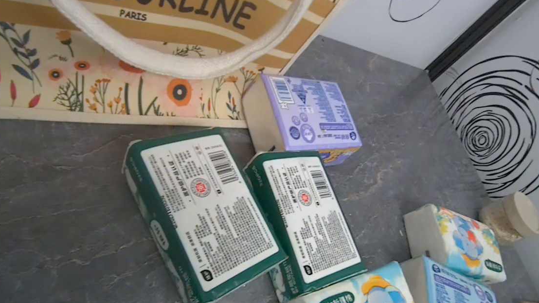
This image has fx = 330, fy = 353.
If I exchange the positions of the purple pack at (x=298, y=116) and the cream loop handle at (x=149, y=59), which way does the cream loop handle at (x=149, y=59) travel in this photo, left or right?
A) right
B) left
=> A) right
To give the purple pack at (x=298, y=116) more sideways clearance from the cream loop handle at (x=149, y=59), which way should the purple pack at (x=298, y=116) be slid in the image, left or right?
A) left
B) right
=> B) right
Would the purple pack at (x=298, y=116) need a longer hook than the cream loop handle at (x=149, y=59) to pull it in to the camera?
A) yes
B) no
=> A) yes
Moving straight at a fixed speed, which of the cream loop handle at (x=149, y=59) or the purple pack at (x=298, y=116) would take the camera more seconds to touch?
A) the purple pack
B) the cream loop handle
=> A) the purple pack
